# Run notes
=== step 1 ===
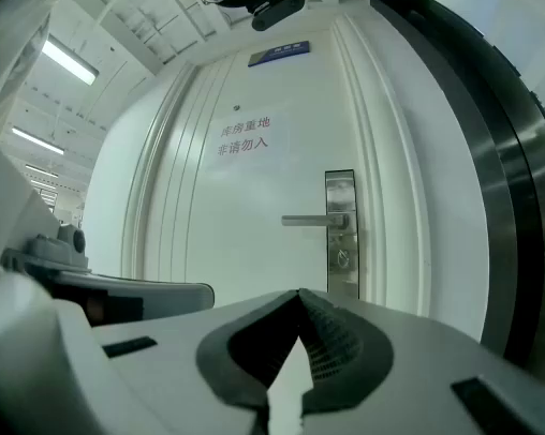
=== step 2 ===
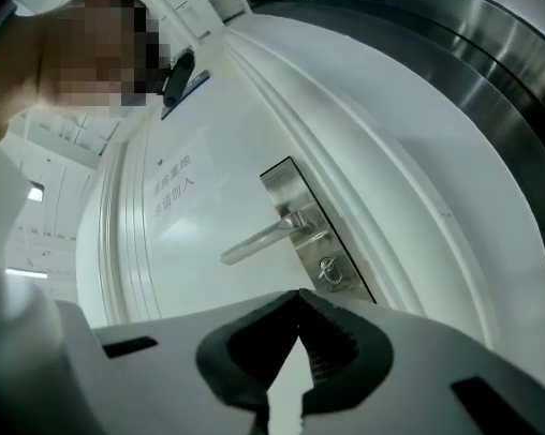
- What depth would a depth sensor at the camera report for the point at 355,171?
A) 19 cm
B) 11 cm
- A) 19 cm
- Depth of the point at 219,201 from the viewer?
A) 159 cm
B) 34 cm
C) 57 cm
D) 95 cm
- B) 34 cm
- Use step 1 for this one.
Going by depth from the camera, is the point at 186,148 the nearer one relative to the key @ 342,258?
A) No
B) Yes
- A) No
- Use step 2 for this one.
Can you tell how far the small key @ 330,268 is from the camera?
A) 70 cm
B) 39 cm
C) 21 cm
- C) 21 cm
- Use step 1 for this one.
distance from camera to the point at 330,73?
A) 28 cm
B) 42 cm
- B) 42 cm
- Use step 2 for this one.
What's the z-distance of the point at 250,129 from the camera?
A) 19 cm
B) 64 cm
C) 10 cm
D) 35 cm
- D) 35 cm
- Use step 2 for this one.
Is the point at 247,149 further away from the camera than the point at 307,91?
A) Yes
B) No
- A) Yes
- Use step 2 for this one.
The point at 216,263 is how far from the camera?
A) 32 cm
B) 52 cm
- A) 32 cm
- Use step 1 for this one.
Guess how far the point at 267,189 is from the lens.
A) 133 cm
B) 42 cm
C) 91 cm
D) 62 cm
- B) 42 cm
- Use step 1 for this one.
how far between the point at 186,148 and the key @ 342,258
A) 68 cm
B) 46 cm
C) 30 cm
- A) 68 cm
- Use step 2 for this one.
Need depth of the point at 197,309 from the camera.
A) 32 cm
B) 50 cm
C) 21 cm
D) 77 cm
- A) 32 cm
